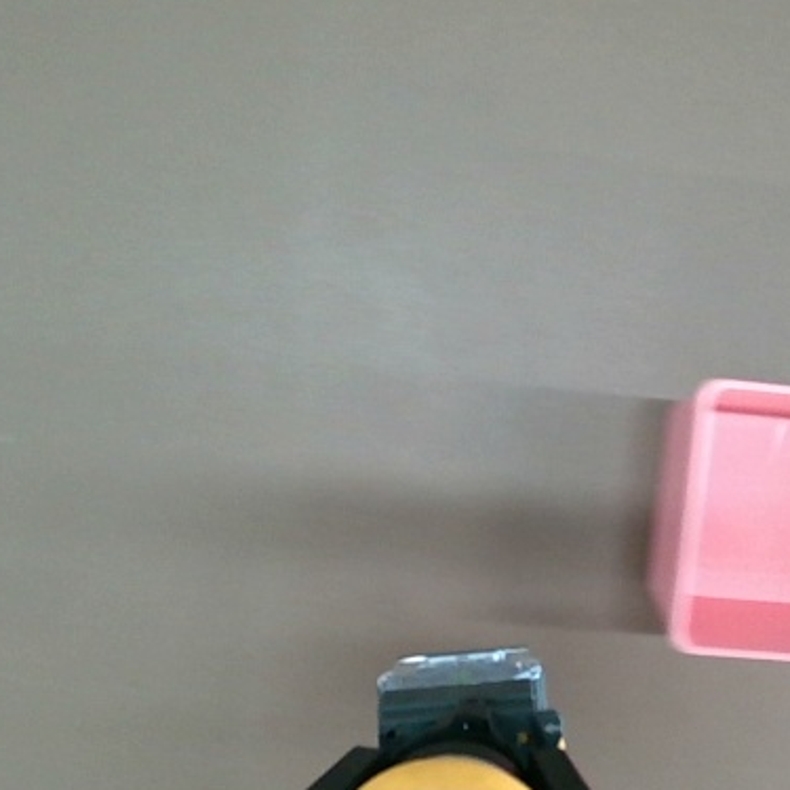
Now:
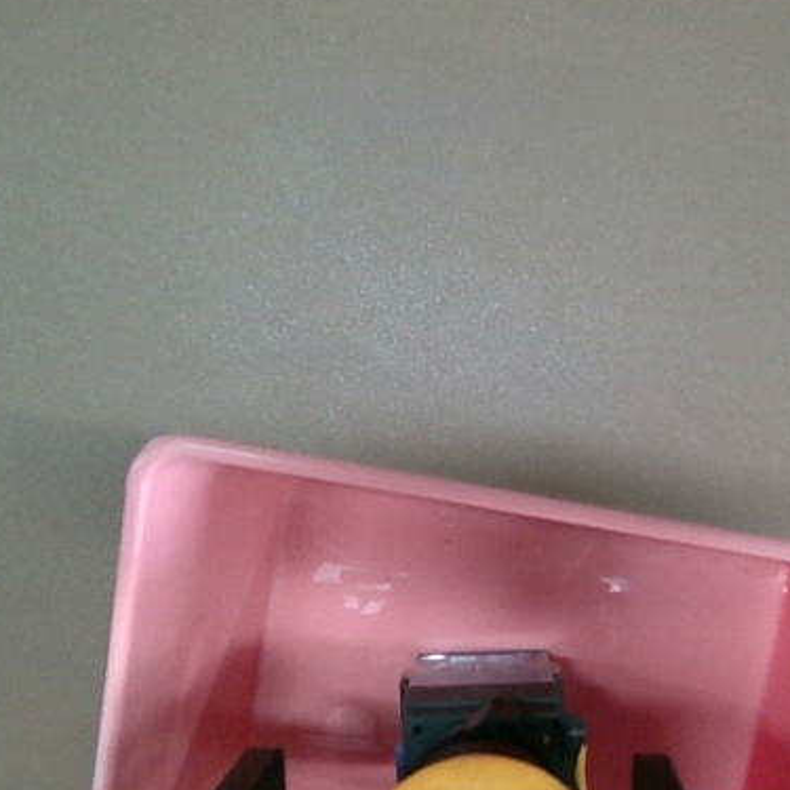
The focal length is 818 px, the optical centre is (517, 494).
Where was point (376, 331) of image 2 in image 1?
[711, 328]
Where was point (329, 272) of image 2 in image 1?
[686, 299]
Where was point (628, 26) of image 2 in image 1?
out of view
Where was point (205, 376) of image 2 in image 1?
[626, 357]
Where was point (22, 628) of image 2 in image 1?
[534, 499]
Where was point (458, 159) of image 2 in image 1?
[747, 236]
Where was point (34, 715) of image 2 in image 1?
[542, 546]
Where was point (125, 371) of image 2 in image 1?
[585, 358]
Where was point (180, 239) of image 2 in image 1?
[610, 287]
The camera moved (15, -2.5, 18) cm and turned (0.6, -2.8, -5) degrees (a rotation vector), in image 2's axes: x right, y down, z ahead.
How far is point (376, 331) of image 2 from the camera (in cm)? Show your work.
Same point in image 1: (711, 328)
Lens distortion: small
Corrected for the turn = (711, 328) rotated by (-0.6, 2.8, 5) degrees = (767, 354)
Disparity in x = 767 - 376 = 391 px
Pixels from centre = 767 - 517 = 250 px
Depth = (focal length · move right - pixels from centre · move ahead) / disparity = (818 · 15 - 250 · 18) / 391 = (12270 - 4500) / 391 = 7770 / 391 = 19.9 cm
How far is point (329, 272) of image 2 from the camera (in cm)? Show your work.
Same point in image 1: (686, 299)
Lens distortion: small
Corrected for the turn = (686, 299) rotated by (-0.6, 2.8, 5) degrees = (744, 323)
Disparity in x = 744 - 329 = 415 px
Pixels from centre = 744 - 517 = 227 px
Depth = (focal length · move right - pixels from centre · move ahead) / disparity = (818 · 15 - 227 · 18) / 415 = (12270 - 4086) / 415 = 8184 / 415 = 19.7 cm
